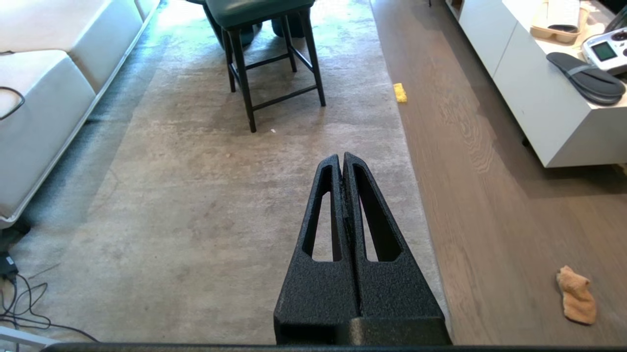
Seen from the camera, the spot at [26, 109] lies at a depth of 48.5 inches.
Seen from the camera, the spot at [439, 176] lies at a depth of 53.4 inches.
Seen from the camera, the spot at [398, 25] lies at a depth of 85.2 inches.
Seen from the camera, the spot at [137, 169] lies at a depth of 58.8 inches.
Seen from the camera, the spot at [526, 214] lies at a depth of 48.1 inches.
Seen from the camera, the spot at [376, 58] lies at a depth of 75.4 inches.
